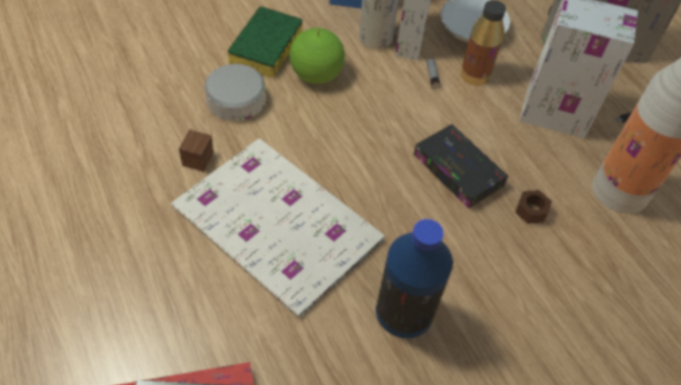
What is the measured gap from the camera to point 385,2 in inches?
40.31

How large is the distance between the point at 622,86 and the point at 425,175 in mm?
364

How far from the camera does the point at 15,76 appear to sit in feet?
3.342

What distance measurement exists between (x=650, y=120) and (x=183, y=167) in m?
0.580

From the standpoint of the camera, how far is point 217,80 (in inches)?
38.95

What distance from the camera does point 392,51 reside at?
1.098 metres

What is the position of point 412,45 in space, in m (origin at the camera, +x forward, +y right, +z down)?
(1.067, 0.107, -0.220)

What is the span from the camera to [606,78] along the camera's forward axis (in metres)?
0.923

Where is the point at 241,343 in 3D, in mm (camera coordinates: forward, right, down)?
(790, -113, 172)

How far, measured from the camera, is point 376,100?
3.390 ft

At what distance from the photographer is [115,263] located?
843mm

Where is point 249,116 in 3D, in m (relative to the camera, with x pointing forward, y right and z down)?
(0.989, -0.128, -0.106)

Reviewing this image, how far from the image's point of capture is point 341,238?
87.2cm

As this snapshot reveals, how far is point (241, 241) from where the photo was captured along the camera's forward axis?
86.0 centimetres
